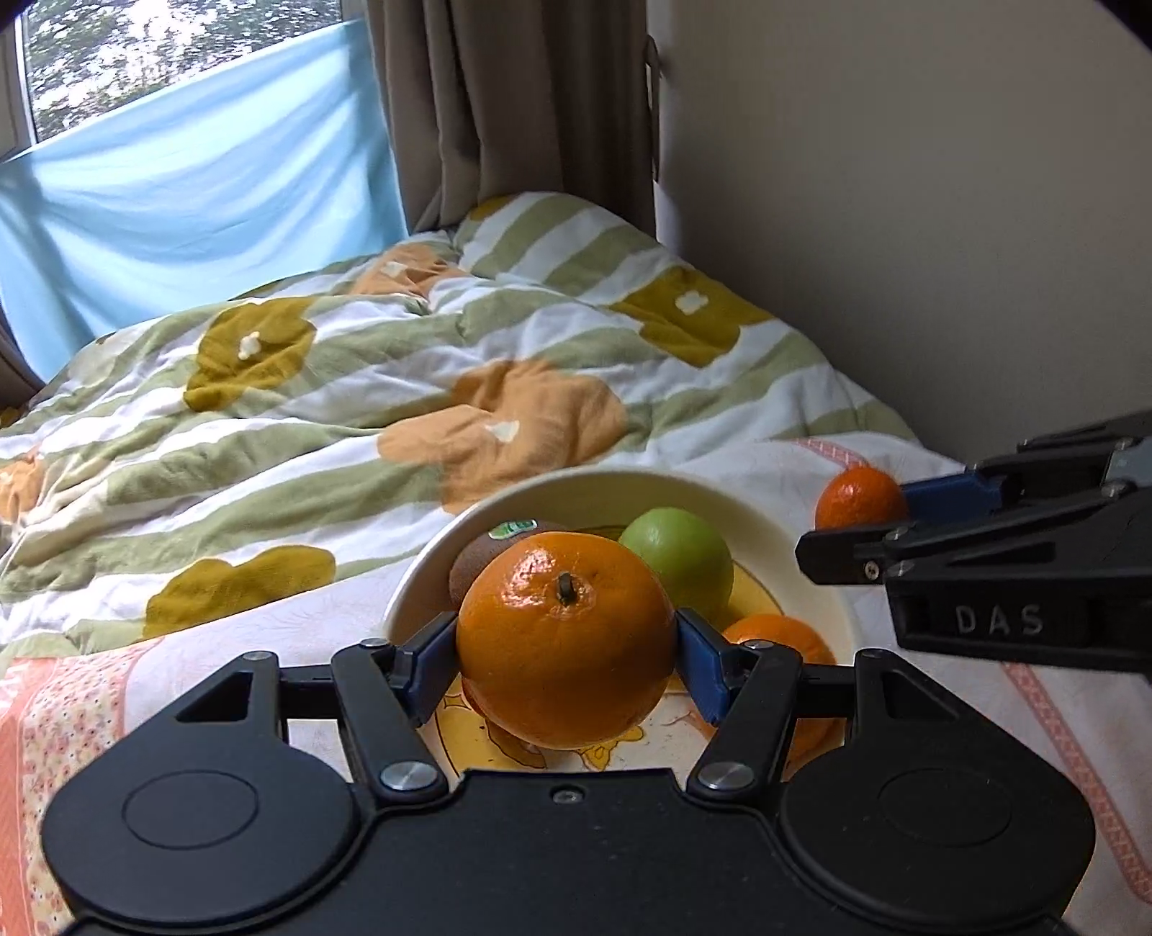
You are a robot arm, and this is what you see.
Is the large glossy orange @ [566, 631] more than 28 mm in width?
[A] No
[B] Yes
B
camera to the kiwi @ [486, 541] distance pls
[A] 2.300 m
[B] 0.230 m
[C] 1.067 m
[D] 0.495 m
B
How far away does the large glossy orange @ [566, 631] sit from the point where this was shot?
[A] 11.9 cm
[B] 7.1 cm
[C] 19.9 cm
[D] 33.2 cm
A
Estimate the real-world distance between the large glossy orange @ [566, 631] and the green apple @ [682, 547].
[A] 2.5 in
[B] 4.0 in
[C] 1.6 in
B
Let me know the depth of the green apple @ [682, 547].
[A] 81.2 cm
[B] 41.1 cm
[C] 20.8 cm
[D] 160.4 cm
C
